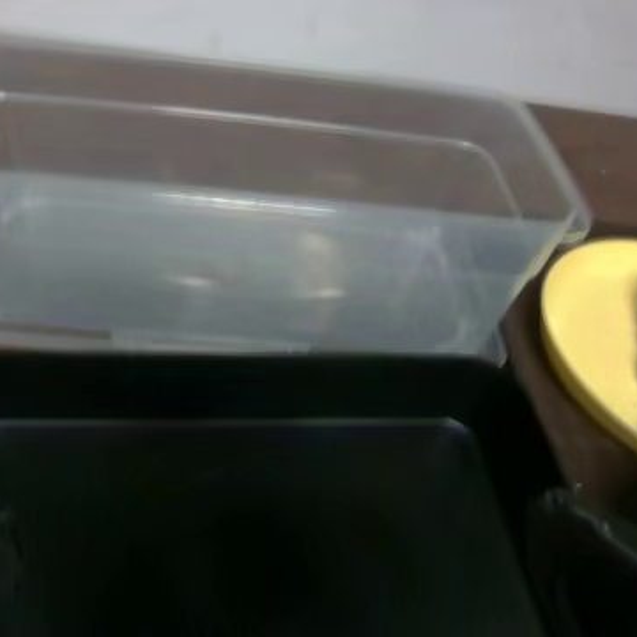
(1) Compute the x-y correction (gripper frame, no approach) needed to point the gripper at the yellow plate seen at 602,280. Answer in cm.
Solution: Right: 22.1 cm, then down: 7.1 cm.
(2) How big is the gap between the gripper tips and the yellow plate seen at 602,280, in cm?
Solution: 36.5 cm.
